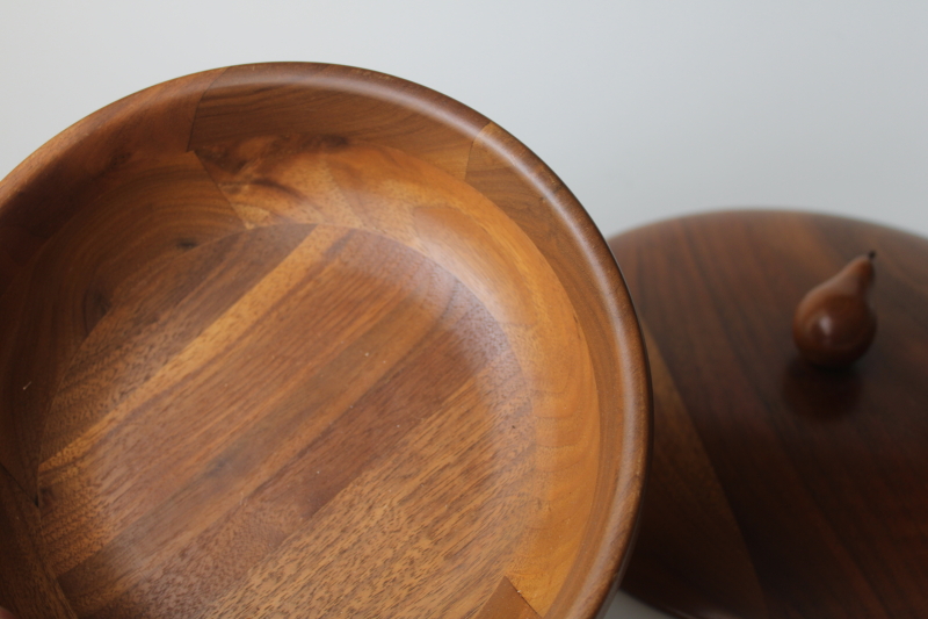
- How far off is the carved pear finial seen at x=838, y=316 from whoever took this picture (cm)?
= 45.5
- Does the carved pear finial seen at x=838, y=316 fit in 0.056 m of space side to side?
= Yes
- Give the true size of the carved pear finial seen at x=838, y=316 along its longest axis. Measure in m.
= 0.052
